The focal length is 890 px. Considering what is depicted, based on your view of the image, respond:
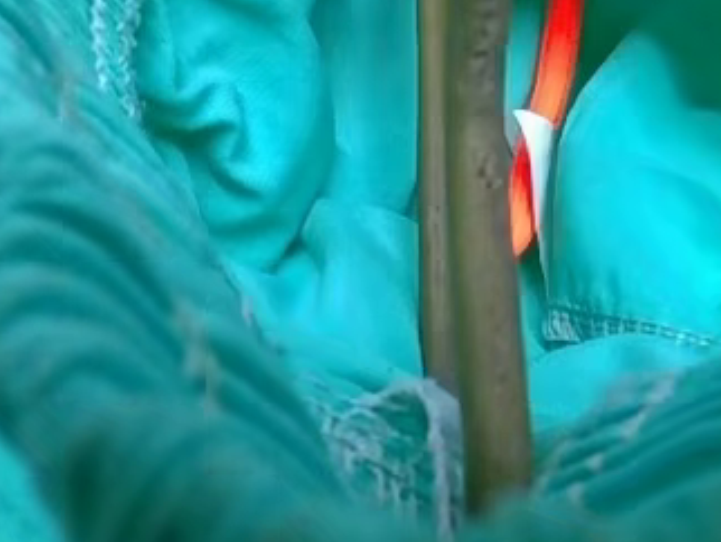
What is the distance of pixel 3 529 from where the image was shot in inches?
4.60

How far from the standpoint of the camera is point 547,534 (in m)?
0.071

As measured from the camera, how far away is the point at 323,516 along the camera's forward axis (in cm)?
7.6

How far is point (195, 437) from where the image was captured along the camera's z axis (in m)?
0.085

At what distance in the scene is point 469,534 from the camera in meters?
0.074
